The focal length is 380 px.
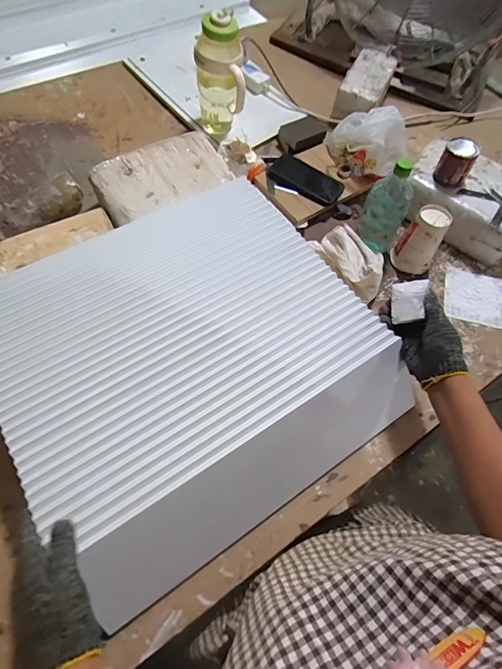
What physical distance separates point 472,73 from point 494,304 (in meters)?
0.772

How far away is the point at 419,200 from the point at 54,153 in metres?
0.842

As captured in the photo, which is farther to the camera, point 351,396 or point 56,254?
point 56,254

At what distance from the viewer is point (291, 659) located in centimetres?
23.9

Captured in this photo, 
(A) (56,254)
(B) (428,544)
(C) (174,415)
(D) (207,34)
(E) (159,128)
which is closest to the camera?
(B) (428,544)

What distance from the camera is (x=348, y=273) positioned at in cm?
71.8

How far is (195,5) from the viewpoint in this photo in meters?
1.485

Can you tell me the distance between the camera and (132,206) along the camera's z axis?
29.02 inches

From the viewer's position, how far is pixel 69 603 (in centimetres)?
39.6

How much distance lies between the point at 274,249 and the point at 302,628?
22.58 inches

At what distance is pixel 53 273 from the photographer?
68.5 centimetres

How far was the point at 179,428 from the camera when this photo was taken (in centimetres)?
56.9

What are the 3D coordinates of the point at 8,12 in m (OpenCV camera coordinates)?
(-0.822, -1.091, 1.295)

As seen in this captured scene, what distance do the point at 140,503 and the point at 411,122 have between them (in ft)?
3.789

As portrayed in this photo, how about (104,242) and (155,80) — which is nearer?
(104,242)

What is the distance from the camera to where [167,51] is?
1.058 meters

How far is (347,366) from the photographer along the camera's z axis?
0.590 meters

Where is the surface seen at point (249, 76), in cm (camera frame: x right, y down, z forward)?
(-0.4, -67.5, 100.1)

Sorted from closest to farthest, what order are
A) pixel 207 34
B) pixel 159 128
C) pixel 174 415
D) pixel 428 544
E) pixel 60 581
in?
pixel 428 544 < pixel 60 581 < pixel 174 415 < pixel 207 34 < pixel 159 128

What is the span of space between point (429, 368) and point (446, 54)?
1.007 meters

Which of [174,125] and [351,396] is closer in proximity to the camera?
[351,396]

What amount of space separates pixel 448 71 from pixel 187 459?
1295 mm

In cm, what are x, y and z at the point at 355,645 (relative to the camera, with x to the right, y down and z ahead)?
(6.6, 19.5, 24.0)
